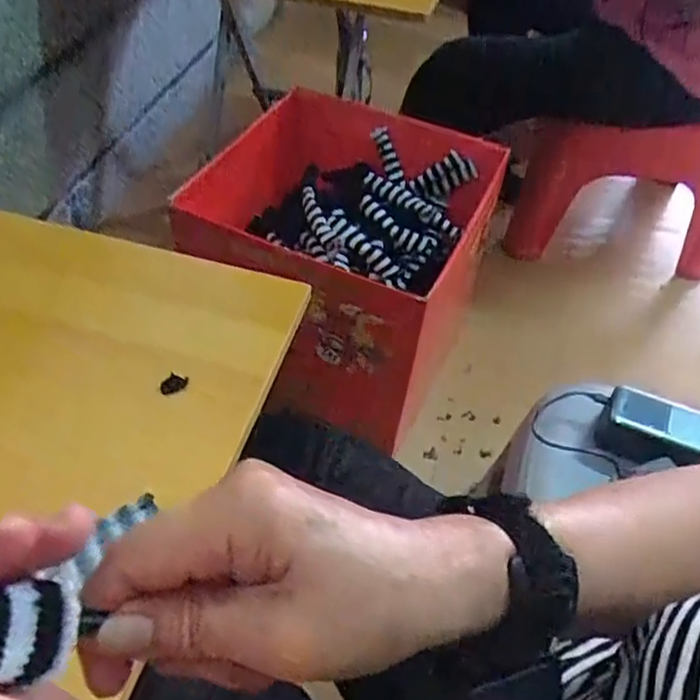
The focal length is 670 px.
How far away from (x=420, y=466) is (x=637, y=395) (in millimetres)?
445

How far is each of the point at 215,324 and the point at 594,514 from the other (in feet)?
1.081

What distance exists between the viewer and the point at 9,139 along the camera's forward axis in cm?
117.8

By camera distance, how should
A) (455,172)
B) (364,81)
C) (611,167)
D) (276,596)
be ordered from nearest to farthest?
(276,596)
(455,172)
(611,167)
(364,81)

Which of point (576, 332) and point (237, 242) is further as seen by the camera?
point (576, 332)

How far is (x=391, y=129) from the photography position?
1099 millimetres

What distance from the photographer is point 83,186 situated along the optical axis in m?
1.407

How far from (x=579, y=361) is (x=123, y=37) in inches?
51.23

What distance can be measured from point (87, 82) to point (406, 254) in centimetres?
81.2

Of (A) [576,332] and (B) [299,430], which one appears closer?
(B) [299,430]

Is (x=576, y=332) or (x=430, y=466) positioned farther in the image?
(x=576, y=332)

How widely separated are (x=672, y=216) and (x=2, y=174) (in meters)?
1.374

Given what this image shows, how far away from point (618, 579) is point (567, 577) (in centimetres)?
3.3

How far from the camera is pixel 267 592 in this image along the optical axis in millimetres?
207

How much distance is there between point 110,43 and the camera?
4.663 ft

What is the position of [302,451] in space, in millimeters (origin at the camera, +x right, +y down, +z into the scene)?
(-40, 85, 562)

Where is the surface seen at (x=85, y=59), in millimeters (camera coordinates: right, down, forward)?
(-525, -578, 1333)

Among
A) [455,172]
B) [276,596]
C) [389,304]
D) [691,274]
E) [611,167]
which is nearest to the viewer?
[276,596]

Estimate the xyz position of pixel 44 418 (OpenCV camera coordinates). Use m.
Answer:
(-0.207, 0.047, 0.455)

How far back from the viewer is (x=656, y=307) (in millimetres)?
1472

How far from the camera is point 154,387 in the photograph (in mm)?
483

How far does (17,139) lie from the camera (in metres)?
1.194

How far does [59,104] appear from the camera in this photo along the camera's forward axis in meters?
1.277
